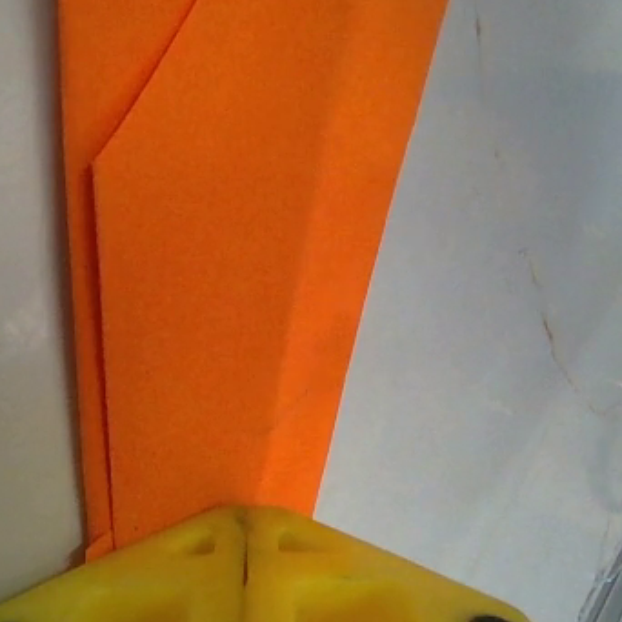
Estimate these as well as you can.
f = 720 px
what's the in-plane offset to the paper plane located at <233, 208> from the tool tip's line
No need to be exact. Use a full sentence.

Depth aside, aligning with the paper plane located at <233, 208> needs a move of 2 millimetres to the left and 45 millimetres up.

